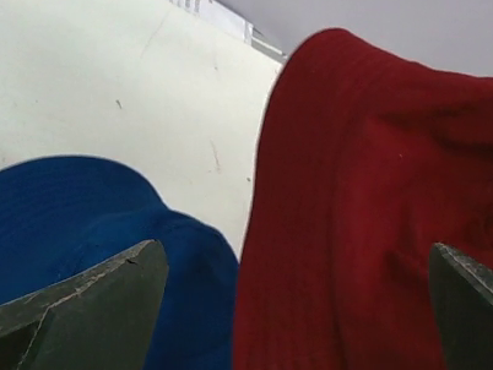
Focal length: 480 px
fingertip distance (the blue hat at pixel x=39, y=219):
9 in
